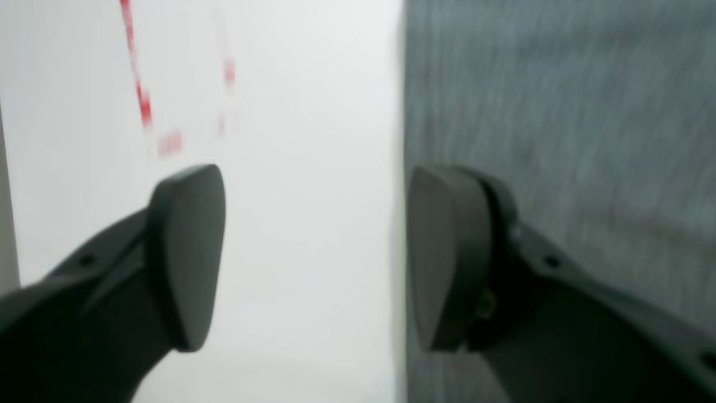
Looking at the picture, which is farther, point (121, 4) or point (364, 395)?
point (121, 4)

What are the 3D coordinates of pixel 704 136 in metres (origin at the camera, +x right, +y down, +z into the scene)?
(0.175, -0.033, 0.234)

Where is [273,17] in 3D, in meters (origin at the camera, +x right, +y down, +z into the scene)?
(-0.061, -0.132, 0.313)

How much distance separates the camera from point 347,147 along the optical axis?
283 mm

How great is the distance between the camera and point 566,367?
73 mm

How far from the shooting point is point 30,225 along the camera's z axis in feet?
1.118

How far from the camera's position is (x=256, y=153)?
30.0cm

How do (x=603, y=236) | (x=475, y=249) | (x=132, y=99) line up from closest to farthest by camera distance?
(x=475, y=249), (x=603, y=236), (x=132, y=99)

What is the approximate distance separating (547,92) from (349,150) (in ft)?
0.389

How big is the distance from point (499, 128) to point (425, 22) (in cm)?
8.3

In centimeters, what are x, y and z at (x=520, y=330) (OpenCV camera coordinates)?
(3.0, 2.4, 8.3)

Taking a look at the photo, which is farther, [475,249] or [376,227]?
[376,227]

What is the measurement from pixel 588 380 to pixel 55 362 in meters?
0.081

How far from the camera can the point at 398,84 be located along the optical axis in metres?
0.281

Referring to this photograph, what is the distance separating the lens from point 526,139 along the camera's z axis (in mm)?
256

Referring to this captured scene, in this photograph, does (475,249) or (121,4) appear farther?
(121,4)

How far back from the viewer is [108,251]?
0.076 m

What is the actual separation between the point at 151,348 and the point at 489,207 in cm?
7.2

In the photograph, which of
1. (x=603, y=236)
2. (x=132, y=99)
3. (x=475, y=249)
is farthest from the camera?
(x=132, y=99)

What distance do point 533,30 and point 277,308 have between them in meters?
0.229

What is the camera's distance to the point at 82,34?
359mm

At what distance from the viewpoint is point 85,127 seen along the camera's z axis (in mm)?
342

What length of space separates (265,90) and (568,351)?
273 mm
